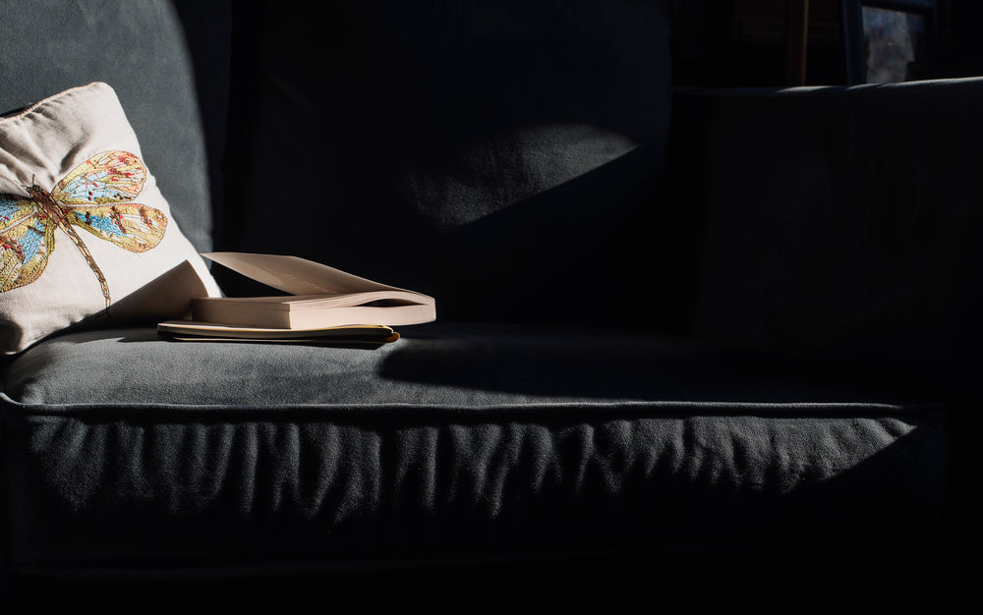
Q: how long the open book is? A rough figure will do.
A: about 21 cm
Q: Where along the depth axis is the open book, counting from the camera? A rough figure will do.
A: about 78 cm
